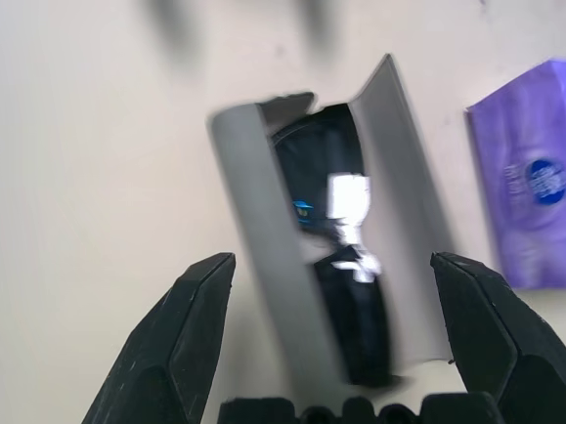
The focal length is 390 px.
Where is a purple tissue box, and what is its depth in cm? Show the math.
Position in the image: (543, 129)
Endpoints: (539, 65), (539, 287)
Span in the image = 287 - 65 = 222 px
True span: about 11.9 cm
Distance from the camera = focal length * true span / span in the image = 390 * 11.9 / 222 = 20.9 cm
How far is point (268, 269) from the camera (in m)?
0.180
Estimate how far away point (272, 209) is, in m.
0.175
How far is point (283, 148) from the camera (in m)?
0.192
